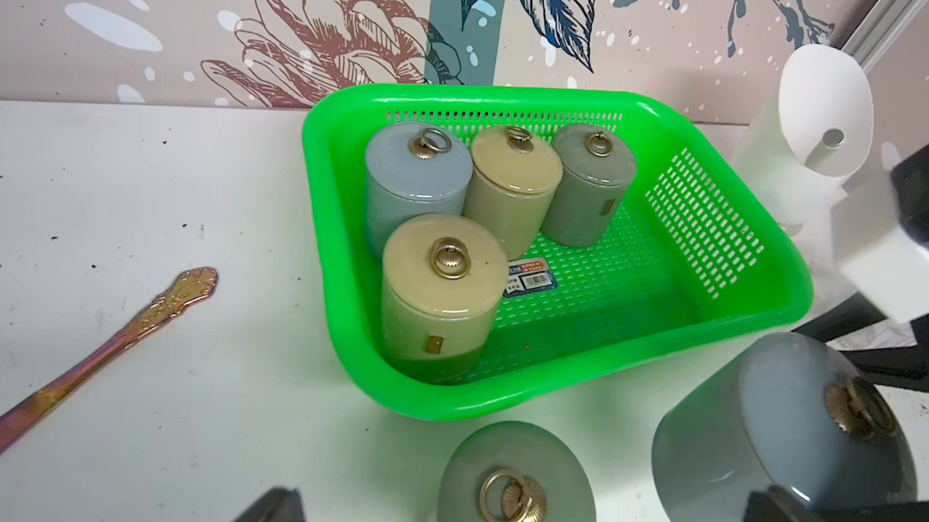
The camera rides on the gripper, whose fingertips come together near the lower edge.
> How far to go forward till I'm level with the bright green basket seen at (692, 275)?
~34.8 centimeters.
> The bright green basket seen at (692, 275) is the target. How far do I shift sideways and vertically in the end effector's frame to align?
Right 16.8 centimeters, then down 16.2 centimeters.
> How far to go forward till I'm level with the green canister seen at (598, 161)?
~33.6 centimeters.
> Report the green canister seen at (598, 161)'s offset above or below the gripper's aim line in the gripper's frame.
Down 4.5 centimeters.
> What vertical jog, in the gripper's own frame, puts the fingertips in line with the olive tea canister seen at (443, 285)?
Down 6.3 centimeters.
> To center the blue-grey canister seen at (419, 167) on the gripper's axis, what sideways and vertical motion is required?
Left 7.7 centimeters, then down 2.6 centimeters.
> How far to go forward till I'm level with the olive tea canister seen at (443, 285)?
~17.6 centimeters.
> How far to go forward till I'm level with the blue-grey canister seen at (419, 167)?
~26.6 centimeters.
